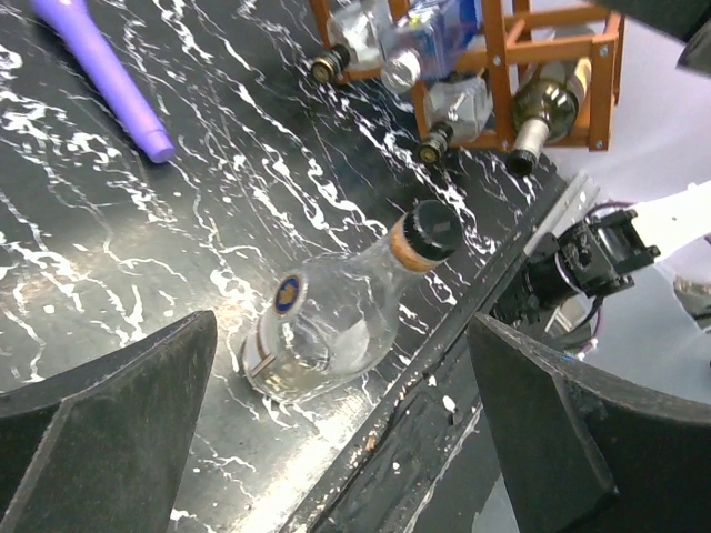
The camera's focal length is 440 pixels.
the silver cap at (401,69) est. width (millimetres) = 39
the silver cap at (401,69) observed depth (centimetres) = 41.4
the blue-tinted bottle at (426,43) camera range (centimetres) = 42.1
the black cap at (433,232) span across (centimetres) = 2.6
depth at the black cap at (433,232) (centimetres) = 19.6
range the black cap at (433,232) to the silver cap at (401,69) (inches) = 11.0
